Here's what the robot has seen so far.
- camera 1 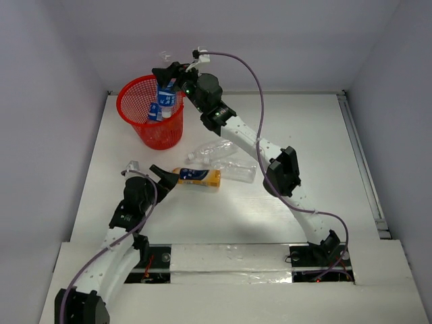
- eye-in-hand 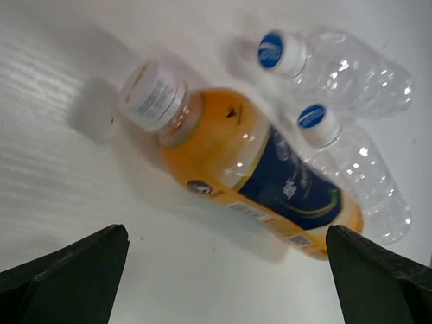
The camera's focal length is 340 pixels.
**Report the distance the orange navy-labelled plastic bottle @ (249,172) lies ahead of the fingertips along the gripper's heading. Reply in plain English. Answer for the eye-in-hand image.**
Roughly 39 mm.

